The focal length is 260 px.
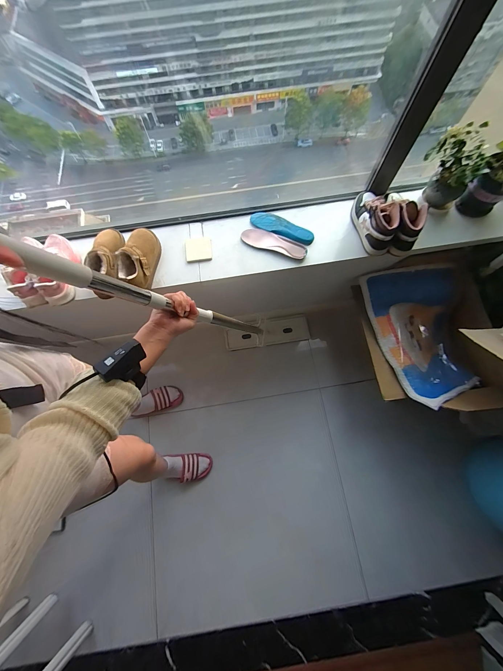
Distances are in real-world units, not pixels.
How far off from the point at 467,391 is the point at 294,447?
2.885 feet

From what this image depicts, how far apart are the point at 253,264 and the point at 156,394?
2.443ft

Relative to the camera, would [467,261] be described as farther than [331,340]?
No

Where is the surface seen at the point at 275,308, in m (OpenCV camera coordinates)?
(0.114, -0.128, 1.242)

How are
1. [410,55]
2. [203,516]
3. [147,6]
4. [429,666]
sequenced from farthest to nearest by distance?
[203,516] > [429,666] > [410,55] > [147,6]

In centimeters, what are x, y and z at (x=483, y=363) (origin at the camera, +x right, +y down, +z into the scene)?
(89.9, 10.9, 100.4)

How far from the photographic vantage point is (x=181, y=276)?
87.0cm

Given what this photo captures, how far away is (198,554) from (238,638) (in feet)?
1.169

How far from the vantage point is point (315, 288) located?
112.9cm

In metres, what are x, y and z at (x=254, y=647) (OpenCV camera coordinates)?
(0.012, 1.167, 0.972)

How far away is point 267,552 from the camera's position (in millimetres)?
1194

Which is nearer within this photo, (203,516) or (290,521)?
(290,521)

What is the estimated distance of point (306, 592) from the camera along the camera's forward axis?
40.74 inches

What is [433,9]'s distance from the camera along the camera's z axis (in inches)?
21.42

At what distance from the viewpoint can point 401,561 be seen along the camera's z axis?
1055 millimetres

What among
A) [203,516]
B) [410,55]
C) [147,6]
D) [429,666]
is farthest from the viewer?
[203,516]

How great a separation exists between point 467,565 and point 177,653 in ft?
3.780

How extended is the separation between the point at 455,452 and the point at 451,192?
1057 mm

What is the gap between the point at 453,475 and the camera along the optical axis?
3.689 ft

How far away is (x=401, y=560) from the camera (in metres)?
1.058

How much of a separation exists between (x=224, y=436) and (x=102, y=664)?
0.925 metres

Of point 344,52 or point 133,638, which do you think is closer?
point 344,52

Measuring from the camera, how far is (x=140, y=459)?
27.72 inches
